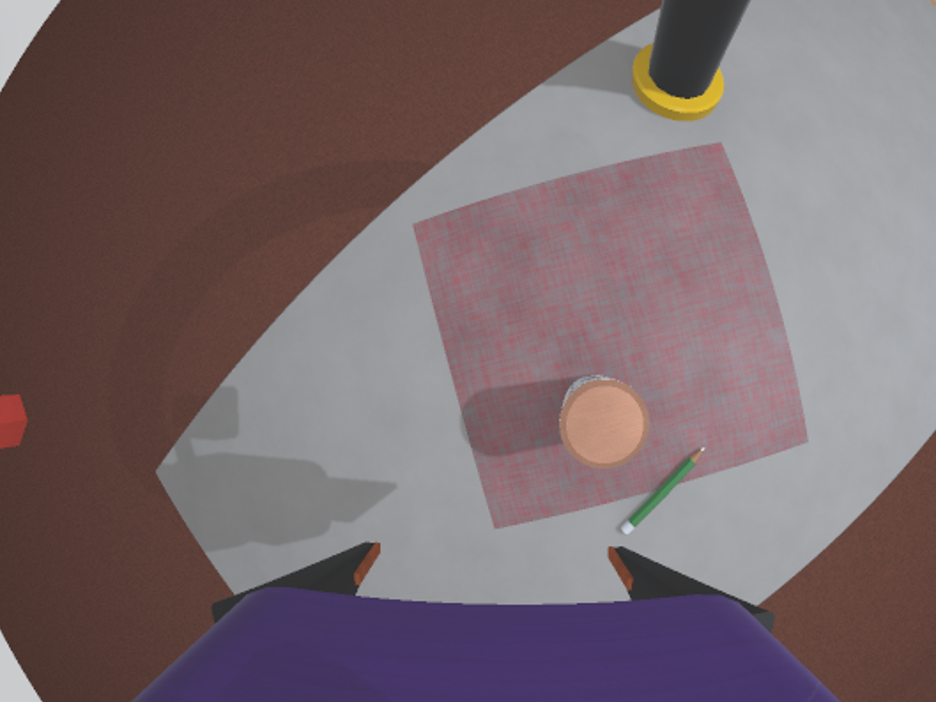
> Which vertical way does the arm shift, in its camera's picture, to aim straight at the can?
up
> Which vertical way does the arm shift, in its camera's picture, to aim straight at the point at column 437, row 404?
up
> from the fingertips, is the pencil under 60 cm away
Yes.
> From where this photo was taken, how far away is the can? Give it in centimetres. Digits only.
26.3
